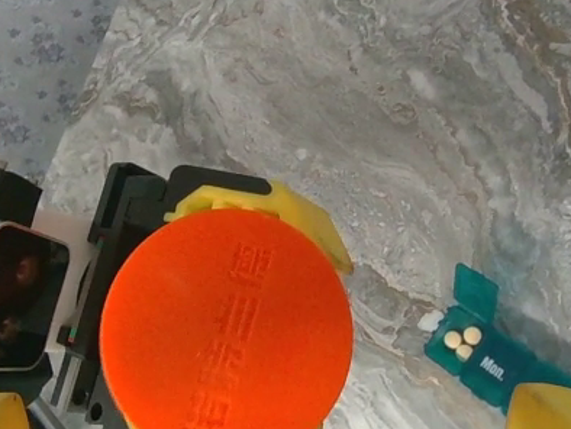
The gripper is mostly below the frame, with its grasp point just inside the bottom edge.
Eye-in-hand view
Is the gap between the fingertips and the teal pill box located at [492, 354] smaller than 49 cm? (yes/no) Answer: Yes
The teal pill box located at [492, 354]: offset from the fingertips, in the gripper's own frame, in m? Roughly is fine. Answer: 0.14 m right, then 0.16 m down, then 0.20 m forward
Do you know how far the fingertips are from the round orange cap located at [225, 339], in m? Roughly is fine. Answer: approx 0.02 m
